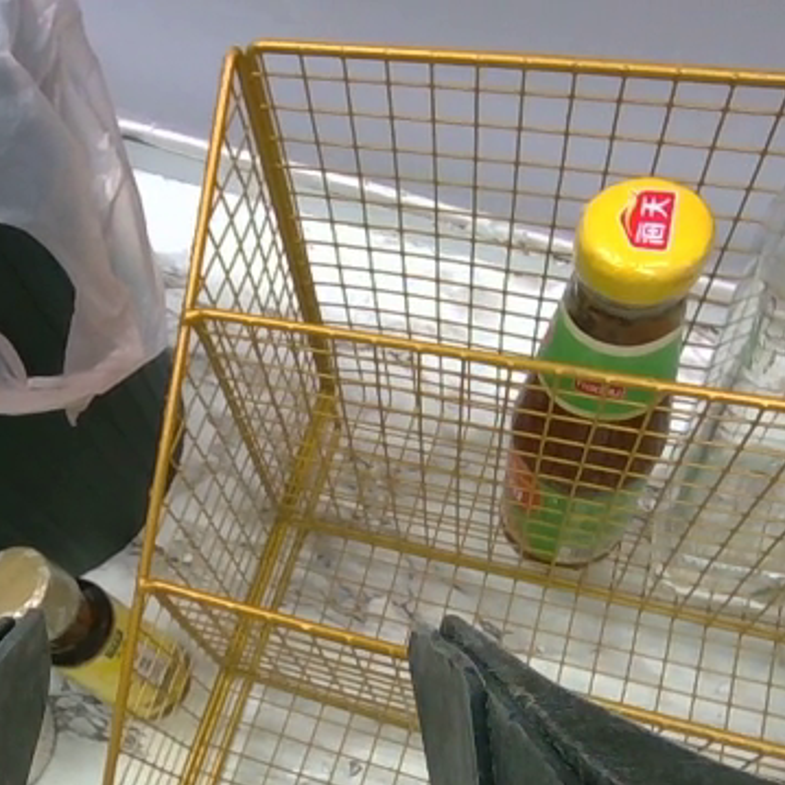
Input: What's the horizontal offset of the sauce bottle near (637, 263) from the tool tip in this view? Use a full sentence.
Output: The arm's lateral step to align the jaws with the sauce bottle near (637, 263) is 0.099 m to the right.
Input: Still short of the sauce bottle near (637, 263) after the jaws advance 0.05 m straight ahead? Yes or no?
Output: Yes.
